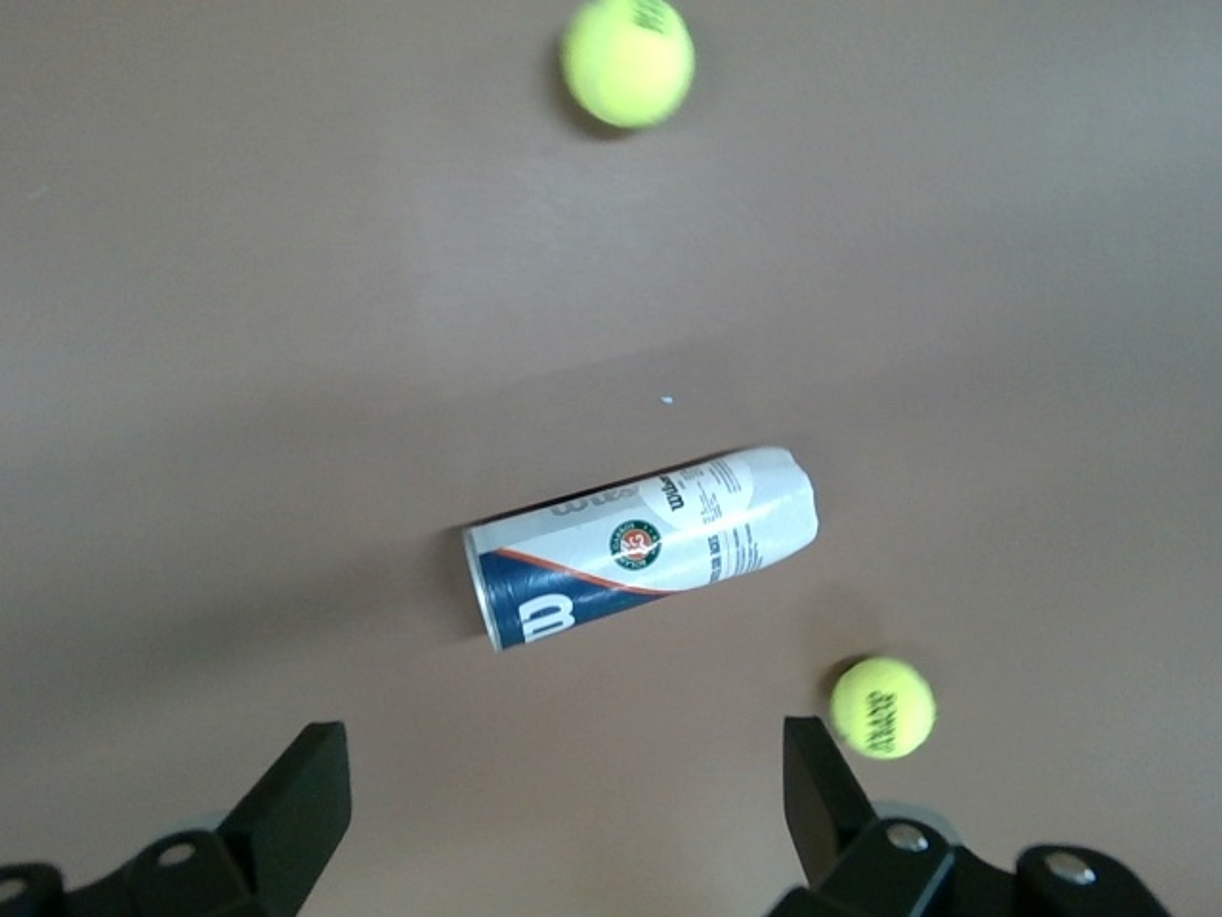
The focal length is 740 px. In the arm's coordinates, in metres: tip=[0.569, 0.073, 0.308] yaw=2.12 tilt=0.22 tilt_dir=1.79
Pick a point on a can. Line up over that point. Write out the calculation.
Can: at (562, 564)
Spot straight below the gripper: (487, 466)
Offset right in the picture ~ 0.036 m
Offset up in the picture ~ -0.045 m
Picture right, in the arm's axes = (cos(yaw), sin(yaw)) = (cos(2.12), sin(2.12)) = (-0.522, 0.853)
Picture up, in the arm's axes = (-sin(yaw), cos(yaw)) = (-0.853, -0.522)
Move = offset right * picture right + offset up * picture up = 0.036 * (-0.522, 0.853) + (-0.045) * (-0.853, -0.522) = (0.020, 0.054) m
Target = tip + move = (0.569, 0.073) + (0.020, 0.054) = (0.589, 0.127) m
Distance to move = sqrt(0.020**2 + 0.054**2) = 0.058 m
Lined up before moving (within 0.02 m)? 0.058 >= 0.02, so no
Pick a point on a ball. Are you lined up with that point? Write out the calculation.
Ball: at (631, 56)
Spot straight below the gripper: (487, 466)
Offset right in the picture ~ 0.078 m
Offset up in the picture ~ 0.224 m
Picture right, in the arm's axes = (cos(yaw), sin(yaw)) = (cos(2.12), sin(2.12)) = (-0.522, 0.853)
Picture up, in the arm's axes = (-sin(yaw), cos(yaw)) = (-0.853, -0.522)
Move = offset right * picture right + offset up * picture up = 0.078 * (-0.522, 0.853) + 0.224 * (-0.853, -0.522) = (-0.232, -0.050) m
Target = tip + move = (0.569, 0.073) + (-0.232, -0.050) = (0.337, 0.023) m
Distance to move = sqrt((-0.232)**2 + (-0.050)**2) = 0.237 m
Lined up (within 0.02 m)? 0.237 >= 0.02, so no
